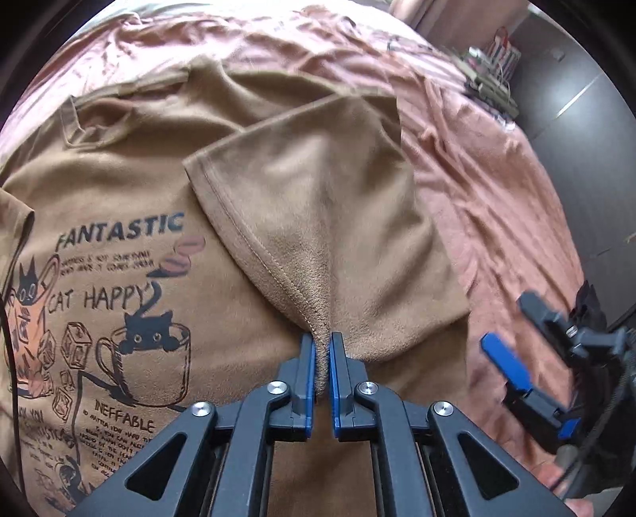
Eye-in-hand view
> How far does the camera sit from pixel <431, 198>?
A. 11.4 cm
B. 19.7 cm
B. 19.7 cm
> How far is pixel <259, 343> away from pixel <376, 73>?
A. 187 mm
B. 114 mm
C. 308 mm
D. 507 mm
C. 308 mm
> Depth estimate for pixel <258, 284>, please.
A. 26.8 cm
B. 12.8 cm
B. 12.8 cm
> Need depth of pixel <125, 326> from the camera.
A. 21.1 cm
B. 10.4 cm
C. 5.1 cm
B. 10.4 cm
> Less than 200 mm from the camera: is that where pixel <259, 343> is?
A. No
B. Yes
B. Yes
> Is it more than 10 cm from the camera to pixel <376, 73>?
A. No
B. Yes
B. Yes
